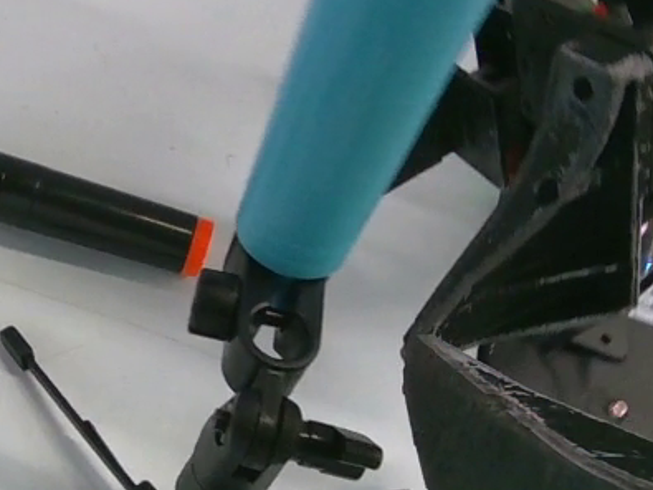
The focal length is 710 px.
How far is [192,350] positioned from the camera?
0.367 meters

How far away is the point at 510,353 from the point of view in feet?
1.400

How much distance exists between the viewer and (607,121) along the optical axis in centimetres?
21.2

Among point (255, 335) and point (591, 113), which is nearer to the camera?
point (255, 335)

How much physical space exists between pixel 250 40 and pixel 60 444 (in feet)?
0.994

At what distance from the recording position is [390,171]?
0.163m

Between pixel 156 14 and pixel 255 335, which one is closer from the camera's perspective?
pixel 255 335

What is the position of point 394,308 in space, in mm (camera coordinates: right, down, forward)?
(37, 37, 422)

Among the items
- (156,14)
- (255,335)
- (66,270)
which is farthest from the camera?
(156,14)

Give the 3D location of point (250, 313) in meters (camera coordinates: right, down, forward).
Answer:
(-0.019, 0.017, 0.176)

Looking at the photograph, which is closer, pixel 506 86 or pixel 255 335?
pixel 255 335

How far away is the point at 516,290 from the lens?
261mm

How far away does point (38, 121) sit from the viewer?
406mm

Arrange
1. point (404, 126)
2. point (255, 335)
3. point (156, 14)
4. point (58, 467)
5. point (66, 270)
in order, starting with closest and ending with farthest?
point (404, 126) < point (255, 335) < point (58, 467) < point (66, 270) < point (156, 14)

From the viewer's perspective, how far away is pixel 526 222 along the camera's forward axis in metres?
0.238

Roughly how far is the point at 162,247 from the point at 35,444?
0.116 m

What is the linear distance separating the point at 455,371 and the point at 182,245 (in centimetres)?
25.8

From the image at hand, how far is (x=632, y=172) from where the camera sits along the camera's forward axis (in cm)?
22.8

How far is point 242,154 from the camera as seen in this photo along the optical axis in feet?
1.451

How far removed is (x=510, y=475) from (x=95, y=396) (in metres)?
0.275

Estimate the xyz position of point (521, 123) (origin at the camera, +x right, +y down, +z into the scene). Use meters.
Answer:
(0.075, -0.048, 0.298)

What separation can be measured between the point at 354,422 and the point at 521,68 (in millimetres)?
199

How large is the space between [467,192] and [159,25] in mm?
233
